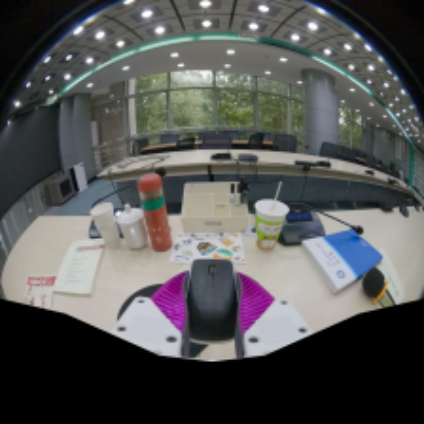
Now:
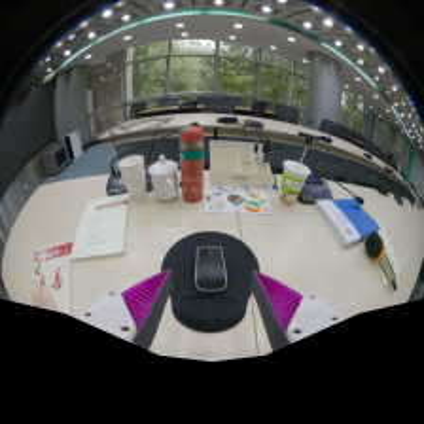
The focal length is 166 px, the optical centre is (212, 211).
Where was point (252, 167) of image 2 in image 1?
[227, 210]
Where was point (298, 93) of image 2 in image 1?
[298, 119]
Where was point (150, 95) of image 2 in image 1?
[153, 131]
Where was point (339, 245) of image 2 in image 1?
[328, 292]
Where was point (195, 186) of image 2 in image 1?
[160, 235]
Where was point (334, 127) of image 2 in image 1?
[333, 149]
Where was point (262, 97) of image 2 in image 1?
[263, 128]
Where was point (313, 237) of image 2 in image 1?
[292, 288]
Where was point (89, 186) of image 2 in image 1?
[77, 226]
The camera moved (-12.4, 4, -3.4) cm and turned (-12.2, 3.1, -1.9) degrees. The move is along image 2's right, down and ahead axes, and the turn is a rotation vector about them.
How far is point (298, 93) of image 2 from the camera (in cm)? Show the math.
In image 1: (298, 119)
Lens distortion: too large to triangulate
Estimated depth ≈ 389.9 cm
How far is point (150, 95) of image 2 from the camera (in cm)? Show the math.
In image 1: (153, 131)
Lens distortion: too large to triangulate
Estimated depth ≈ 381.1 cm
